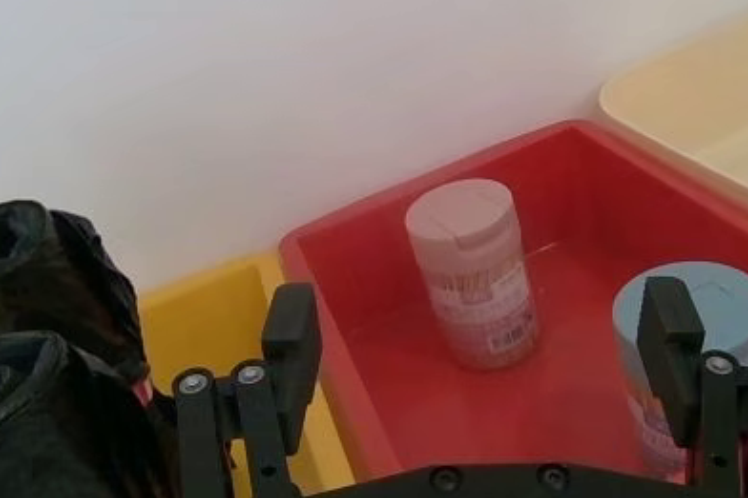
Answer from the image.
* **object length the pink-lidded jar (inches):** 4
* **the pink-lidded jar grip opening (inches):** 2
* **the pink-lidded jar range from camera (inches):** 13
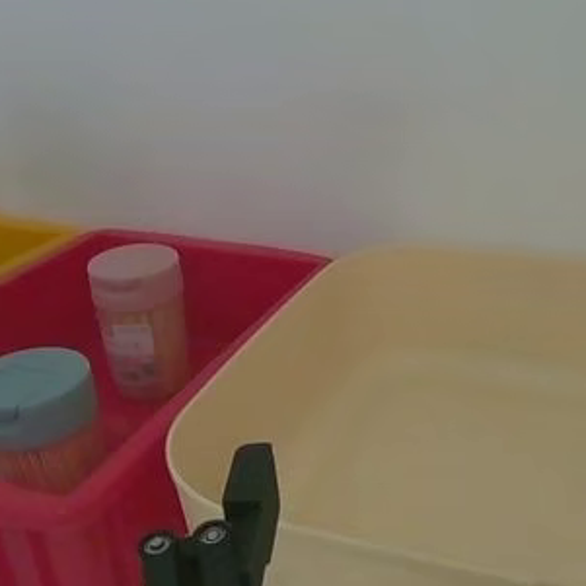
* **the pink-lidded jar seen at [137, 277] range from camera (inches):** 16
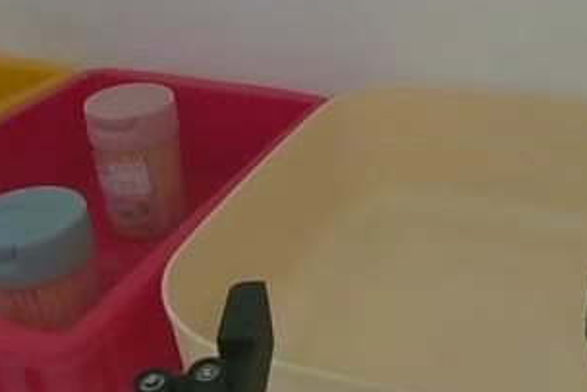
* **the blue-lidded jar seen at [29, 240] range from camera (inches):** 12
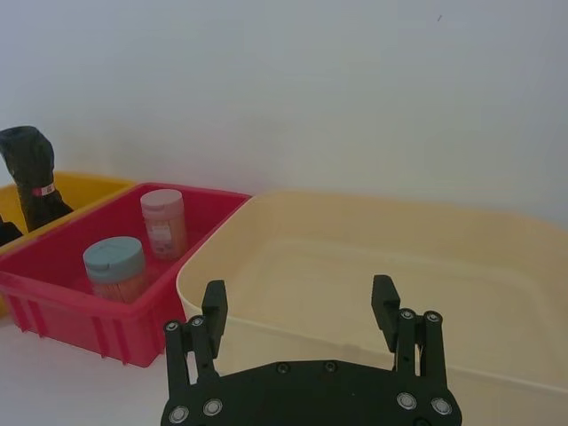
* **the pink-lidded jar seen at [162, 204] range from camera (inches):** 16
